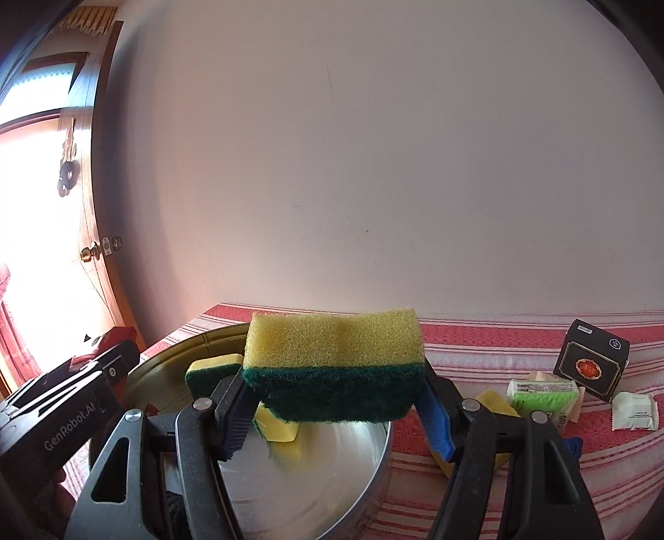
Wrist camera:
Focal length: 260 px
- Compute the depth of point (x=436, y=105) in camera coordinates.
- About 10.7 inches
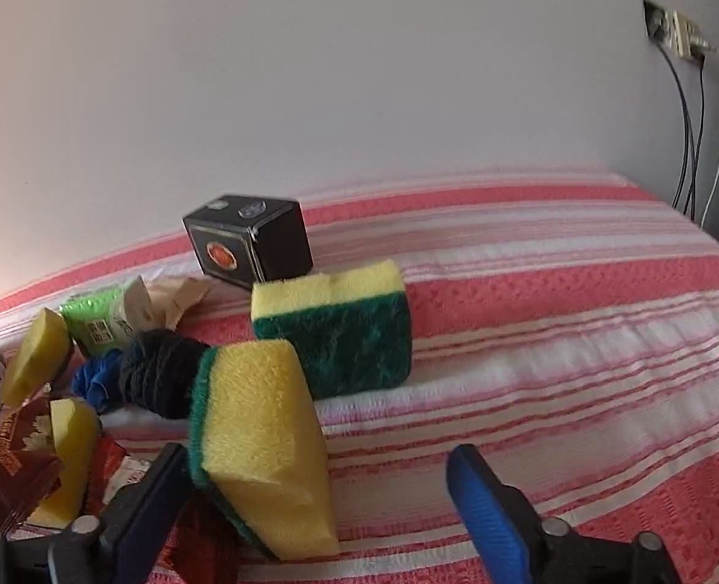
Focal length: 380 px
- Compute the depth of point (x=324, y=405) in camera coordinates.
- About 7.5 inches
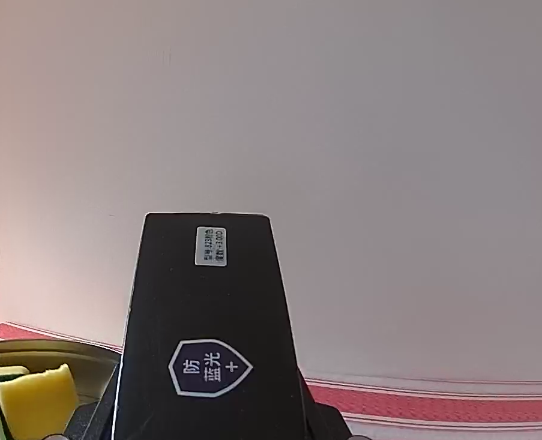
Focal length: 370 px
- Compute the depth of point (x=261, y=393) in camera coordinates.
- About 3.4 inches
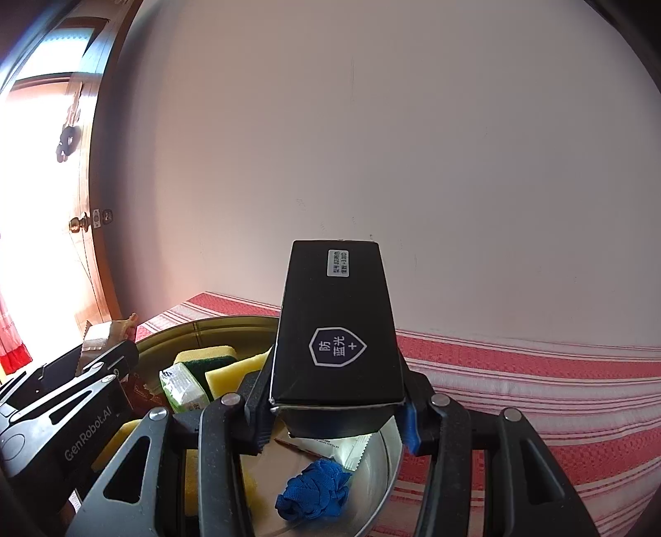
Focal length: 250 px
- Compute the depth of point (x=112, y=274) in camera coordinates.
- About 28.2 inches
